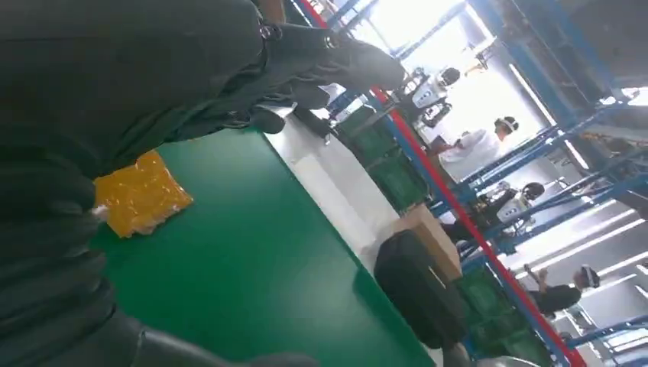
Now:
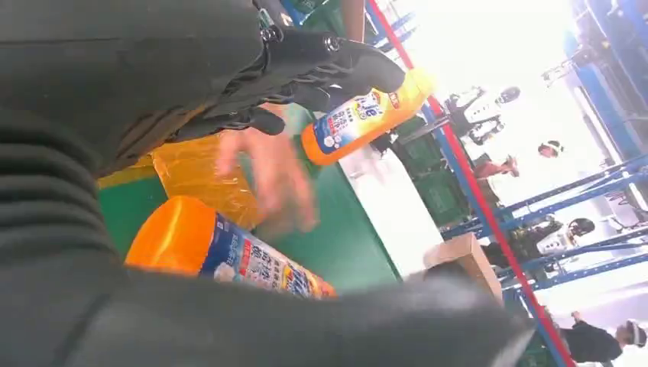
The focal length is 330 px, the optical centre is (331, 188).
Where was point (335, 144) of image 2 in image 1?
hidden
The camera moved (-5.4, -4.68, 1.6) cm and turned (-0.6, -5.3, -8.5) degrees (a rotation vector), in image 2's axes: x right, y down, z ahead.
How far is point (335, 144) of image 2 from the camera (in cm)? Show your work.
In image 1: hidden, so can't triangulate
Estimated depth ≈ 62.4 cm
